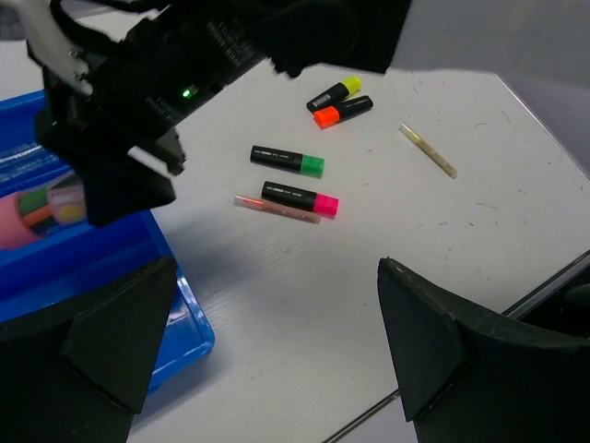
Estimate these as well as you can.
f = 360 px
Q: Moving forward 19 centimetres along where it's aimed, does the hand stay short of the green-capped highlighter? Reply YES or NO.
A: YES
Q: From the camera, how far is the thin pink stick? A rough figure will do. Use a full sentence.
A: The camera sees the thin pink stick at a depth of 49 centimetres.
